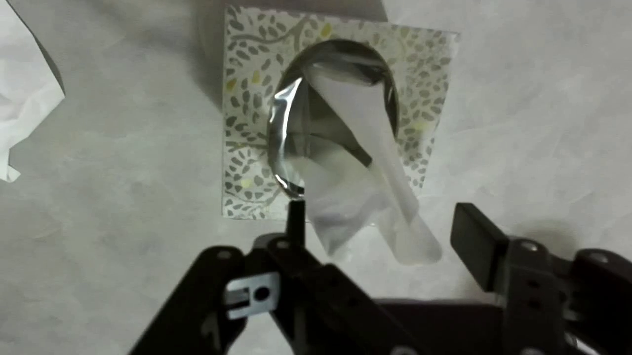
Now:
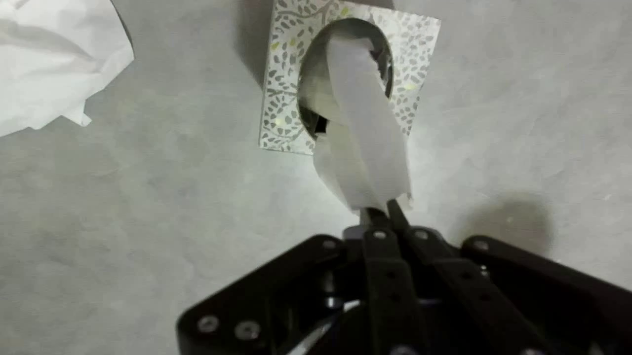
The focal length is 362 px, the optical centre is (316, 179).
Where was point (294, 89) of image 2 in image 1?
[263, 141]
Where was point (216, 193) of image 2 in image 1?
[184, 247]
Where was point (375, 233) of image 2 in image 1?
on the gripper
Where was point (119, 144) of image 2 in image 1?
[58, 199]
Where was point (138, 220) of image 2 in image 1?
[92, 285]
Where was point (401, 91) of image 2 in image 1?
[410, 133]
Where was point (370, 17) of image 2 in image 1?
[363, 37]
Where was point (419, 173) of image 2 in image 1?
[426, 207]
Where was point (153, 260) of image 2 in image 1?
[116, 327]
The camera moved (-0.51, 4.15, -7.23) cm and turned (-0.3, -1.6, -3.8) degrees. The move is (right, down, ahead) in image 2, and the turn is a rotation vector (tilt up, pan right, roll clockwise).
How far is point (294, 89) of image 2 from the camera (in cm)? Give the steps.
Match in image 1: (263, 141)
Lens distortion: small
Corrected for the turn = (263, 141) rotated by (0.3, 1.6, 3.8) degrees = (276, 136)
Disparity in y = 136 - 89 = 47 px
Pixels from centre = 136 - 179 = -43 px
Depth = (focal length × move down - pixels from centre × move ahead) / disparity = (362 × 4.15 - (-43) × (-7.23)) / 47 = (1502.3 - 310.89) / 47 = 1191.41 / 47 = 25.3 cm
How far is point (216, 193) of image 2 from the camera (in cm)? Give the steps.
Match in image 1: (184, 247)
Lens distortion: small
Corrected for the turn = (184, 247) rotated by (0.3, 1.6, 3.8) degrees = (191, 236)
Disparity in y = 236 - 193 = 43 px
Pixels from centre = 236 - 179 = 57 px
Depth = (focal length × move down - pixels from centre × move ahead) / disparity = (362 × 4.15 - 57 × (-7.23)) / 43 = (1502.3 - (-412.11)) / 43 = 1914.41 / 43 = 44.5 cm
